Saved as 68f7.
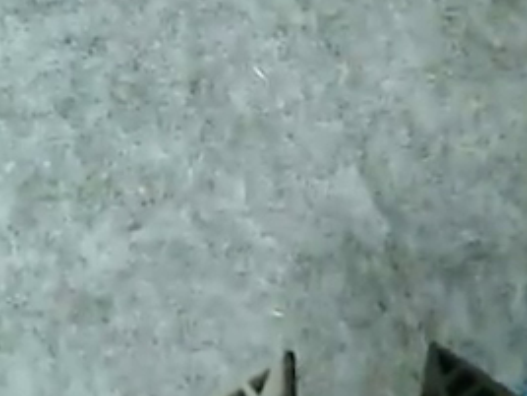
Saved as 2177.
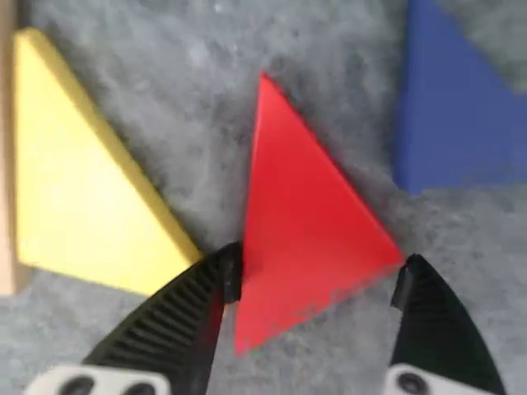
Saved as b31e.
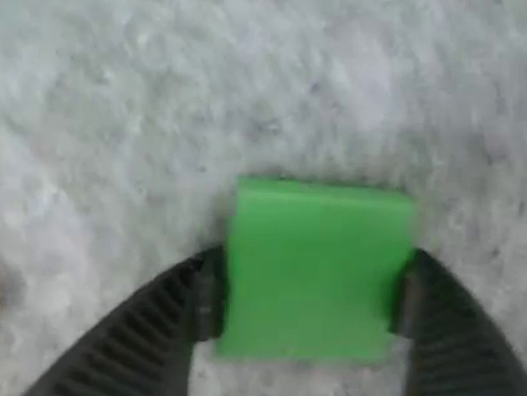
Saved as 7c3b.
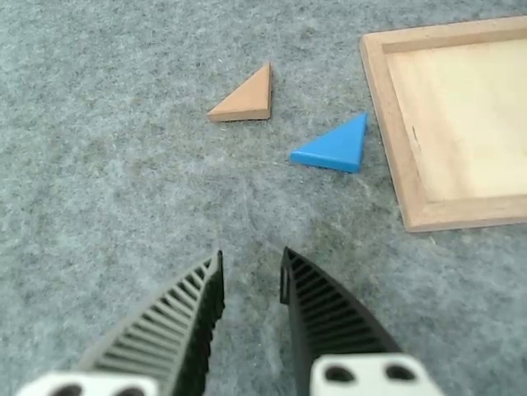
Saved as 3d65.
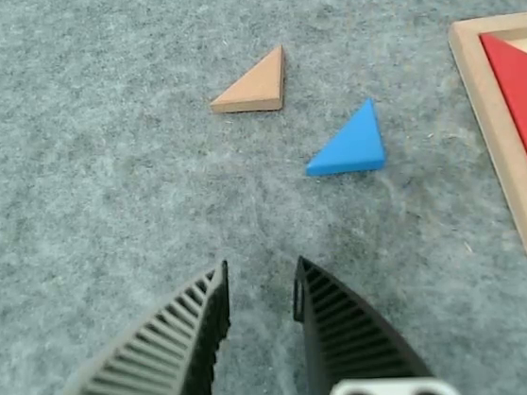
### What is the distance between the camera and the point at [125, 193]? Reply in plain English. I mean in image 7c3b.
The distance from the camera to the point at [125, 193] is 20 centimetres.

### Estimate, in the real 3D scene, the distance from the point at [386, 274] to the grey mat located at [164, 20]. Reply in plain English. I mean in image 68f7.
The straight-line distance between the point at [386, 274] and the grey mat located at [164, 20] is 8 centimetres.

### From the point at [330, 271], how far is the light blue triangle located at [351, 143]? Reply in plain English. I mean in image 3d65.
Going straight from the point at [330, 271] to the light blue triangle located at [351, 143] covers 6 centimetres.

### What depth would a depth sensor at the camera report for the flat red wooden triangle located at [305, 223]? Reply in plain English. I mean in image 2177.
The flat red wooden triangle located at [305, 223] lies at roughly 11 centimetres from the camera.

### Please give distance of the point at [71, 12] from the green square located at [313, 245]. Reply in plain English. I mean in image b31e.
The segment joining the point at [71, 12] and the green square located at [313, 245] has a length of 6 centimetres.

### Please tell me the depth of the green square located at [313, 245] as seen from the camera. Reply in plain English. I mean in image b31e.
Looking through the camera, the green square located at [313, 245] is about 11 centimetres away.

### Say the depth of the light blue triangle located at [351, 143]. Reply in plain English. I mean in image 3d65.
From the lens, the light blue triangle located at [351, 143] is about 19 centimetres away.

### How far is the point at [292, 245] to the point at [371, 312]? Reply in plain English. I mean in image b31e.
distance from the point at [292, 245] to the point at [371, 312] is roughly 2 centimetres

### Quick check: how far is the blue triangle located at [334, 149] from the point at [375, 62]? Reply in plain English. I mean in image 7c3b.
Taking depth into account, the blue triangle located at [334, 149] and the point at [375, 62] are 6 centimetres apart.

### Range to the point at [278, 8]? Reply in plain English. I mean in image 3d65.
The distance between the lens and the point at [278, 8] is 24 centimetres.

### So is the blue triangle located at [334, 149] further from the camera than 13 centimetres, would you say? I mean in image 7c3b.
yep

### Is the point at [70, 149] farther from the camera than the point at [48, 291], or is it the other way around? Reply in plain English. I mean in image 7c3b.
Of the two, the point at [70, 149] and the point at [48, 291], the farther is the point at [70, 149].

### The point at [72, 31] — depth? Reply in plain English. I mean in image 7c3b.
The point at [72, 31] has a depth from the camera of 26 centimetres.

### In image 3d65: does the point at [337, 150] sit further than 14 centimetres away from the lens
yep

